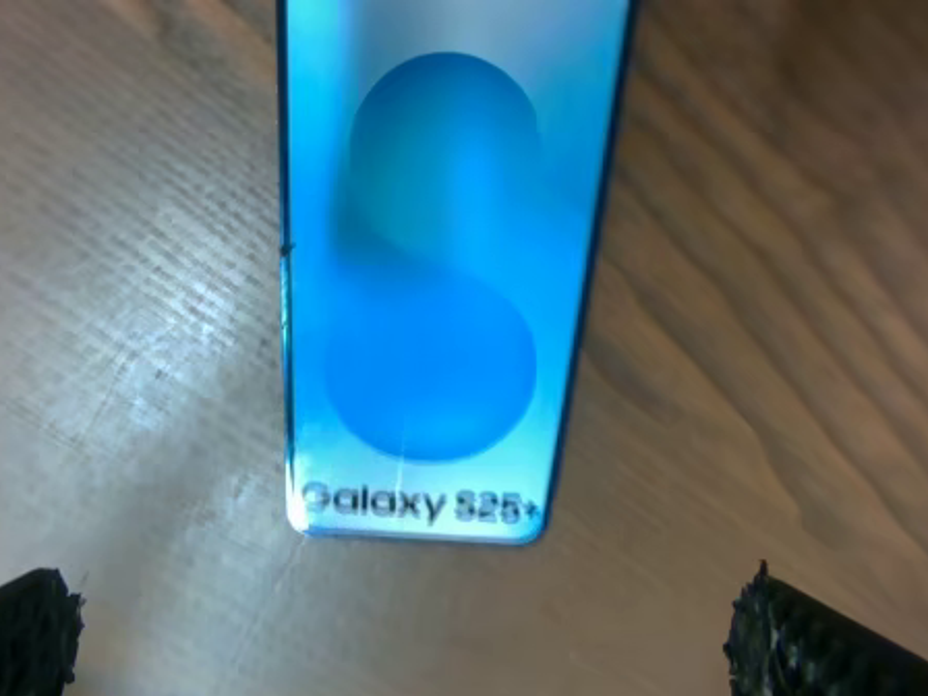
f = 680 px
- Which side of the fingers is the phone at pixel (438, 291) on, and how far over?
- right: 0.008 m
- Vertical offset of the phone at pixel (438, 291) w.r.t. gripper axis, gripper frame.
- up: 0.017 m
- what's the forward distance to the phone at pixel (438, 291) from the fingertips along the gripper's pointing direction
- 0.087 m
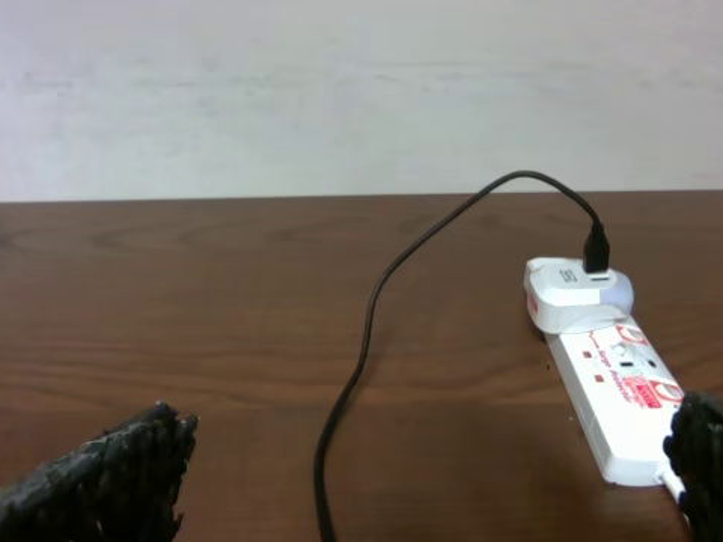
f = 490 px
- Which side of the fingers is the socket at pixel (619, 395) on, and how far over?
- right: 0.123 m
- what's the forward distance to the socket at pixel (619, 395) from the fingertips along the gripper's pointing direction
- 0.166 m
